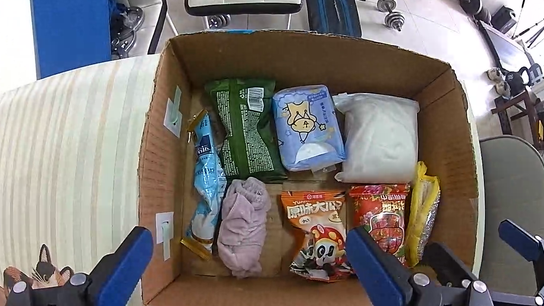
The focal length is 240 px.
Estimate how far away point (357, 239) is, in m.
0.102
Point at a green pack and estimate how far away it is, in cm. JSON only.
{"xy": [249, 151], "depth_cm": 26.1}
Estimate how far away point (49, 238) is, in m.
0.276
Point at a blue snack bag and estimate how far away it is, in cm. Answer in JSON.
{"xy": [308, 131], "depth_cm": 27.0}
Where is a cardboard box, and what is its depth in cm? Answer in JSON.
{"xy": [182, 283], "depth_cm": 22.3}
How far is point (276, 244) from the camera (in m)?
0.270
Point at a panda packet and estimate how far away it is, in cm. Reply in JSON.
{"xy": [312, 213], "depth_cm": 25.9}
